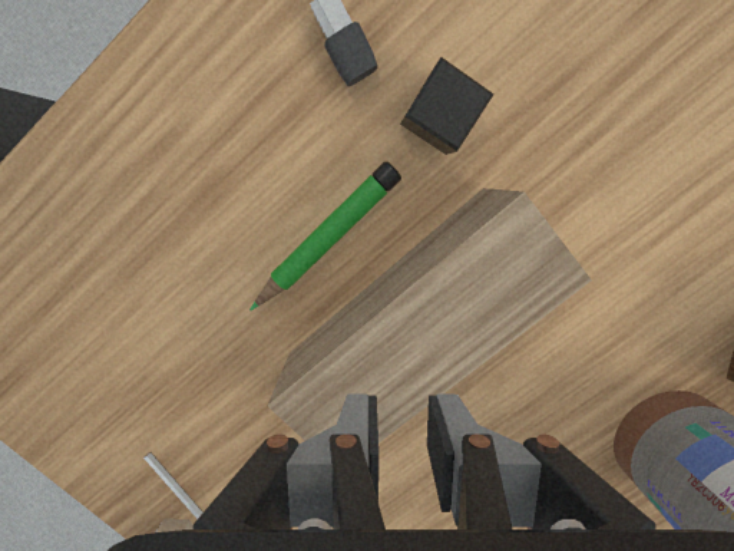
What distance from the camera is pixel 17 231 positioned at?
187 millimetres

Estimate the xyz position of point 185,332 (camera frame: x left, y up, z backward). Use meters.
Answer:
(0.093, -0.029, -0.200)

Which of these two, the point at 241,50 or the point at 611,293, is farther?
the point at 611,293

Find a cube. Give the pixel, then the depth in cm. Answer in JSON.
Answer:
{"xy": [446, 108], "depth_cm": 15.2}

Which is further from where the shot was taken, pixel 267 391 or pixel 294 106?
pixel 267 391

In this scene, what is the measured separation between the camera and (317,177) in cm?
18.2

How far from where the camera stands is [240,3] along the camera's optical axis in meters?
0.165

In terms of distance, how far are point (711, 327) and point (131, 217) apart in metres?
0.298

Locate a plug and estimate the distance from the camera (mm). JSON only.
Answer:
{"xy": [344, 42], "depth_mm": 158}

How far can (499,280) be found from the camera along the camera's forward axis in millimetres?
145

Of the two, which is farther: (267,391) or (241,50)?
(267,391)

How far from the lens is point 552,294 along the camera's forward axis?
0.481 feet

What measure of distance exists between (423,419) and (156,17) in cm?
22.9

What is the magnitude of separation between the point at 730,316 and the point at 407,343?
0.179m

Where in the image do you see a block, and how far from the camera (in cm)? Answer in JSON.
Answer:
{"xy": [432, 316], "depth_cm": 14.8}

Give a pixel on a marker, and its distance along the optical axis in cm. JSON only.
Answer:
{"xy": [330, 231], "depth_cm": 17.7}

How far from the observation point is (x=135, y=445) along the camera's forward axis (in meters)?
0.216

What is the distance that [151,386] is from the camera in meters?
0.208

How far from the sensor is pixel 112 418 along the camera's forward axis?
212 mm

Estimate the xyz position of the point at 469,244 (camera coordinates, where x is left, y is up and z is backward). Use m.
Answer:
(-0.037, 0.011, -0.142)

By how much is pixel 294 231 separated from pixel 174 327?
8.1 centimetres
